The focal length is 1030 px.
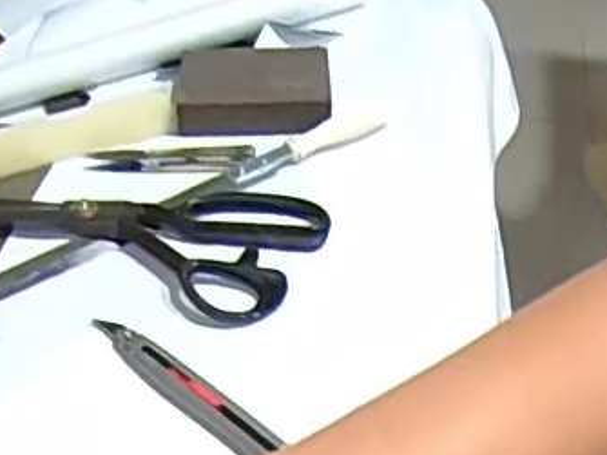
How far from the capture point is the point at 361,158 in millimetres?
647

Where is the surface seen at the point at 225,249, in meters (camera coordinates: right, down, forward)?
(-0.043, 0.012, 0.571)

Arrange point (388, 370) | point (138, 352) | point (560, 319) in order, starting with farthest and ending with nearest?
point (388, 370) → point (138, 352) → point (560, 319)

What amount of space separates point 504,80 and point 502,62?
0.014m

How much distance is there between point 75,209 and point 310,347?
0.529ft

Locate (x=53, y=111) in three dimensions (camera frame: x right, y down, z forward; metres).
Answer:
(-0.164, -0.076, 0.673)

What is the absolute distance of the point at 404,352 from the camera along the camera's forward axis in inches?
24.70

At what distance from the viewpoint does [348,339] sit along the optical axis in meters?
0.623

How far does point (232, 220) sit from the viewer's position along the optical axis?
570 millimetres

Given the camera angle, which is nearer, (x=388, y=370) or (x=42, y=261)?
(x=42, y=261)

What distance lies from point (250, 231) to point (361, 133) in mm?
123

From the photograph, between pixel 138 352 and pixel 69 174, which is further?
pixel 69 174

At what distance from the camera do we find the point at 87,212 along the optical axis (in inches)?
22.71

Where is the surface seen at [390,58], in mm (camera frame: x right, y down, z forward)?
(62, -120, 732)

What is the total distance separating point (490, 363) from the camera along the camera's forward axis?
333 mm

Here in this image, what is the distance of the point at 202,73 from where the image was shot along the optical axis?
65.9cm

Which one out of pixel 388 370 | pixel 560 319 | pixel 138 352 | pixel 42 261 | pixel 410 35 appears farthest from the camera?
pixel 410 35

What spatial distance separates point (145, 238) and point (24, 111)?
0.568 feet

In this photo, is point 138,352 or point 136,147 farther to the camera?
point 136,147

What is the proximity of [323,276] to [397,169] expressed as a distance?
8.7cm

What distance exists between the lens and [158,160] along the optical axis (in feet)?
2.064

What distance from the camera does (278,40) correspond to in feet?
2.382

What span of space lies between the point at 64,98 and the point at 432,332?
28.6 cm
